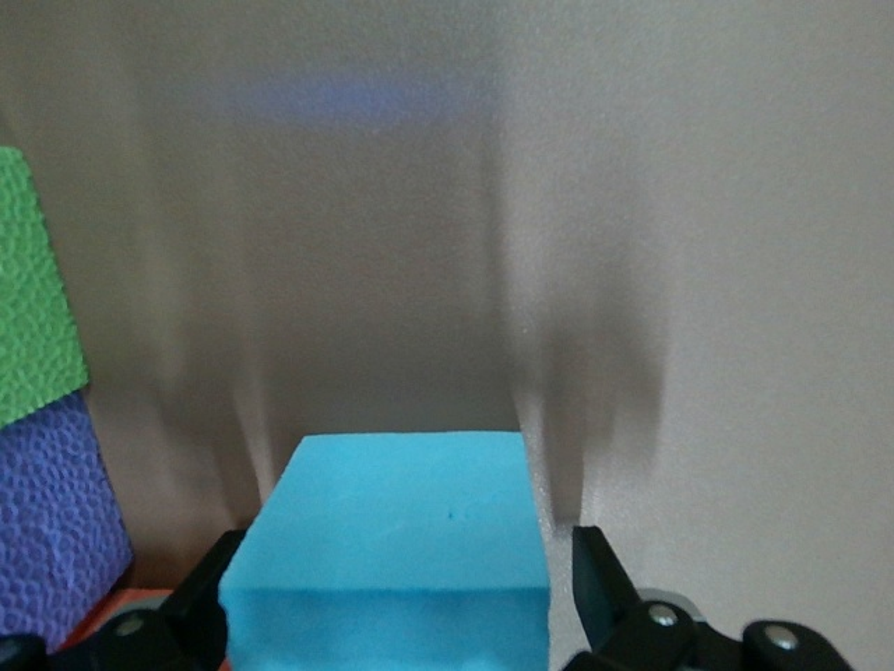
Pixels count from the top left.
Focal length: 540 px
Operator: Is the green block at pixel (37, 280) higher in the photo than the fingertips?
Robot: Yes.
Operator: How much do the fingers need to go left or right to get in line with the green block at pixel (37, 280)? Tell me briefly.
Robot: It's 92mm left.
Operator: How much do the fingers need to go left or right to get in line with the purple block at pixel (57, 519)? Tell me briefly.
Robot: It's 90mm left.
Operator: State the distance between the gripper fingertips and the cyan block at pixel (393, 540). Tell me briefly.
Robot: Looks like 56mm.
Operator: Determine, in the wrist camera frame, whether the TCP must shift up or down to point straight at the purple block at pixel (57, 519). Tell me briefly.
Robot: Should be up.
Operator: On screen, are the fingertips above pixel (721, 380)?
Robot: No.
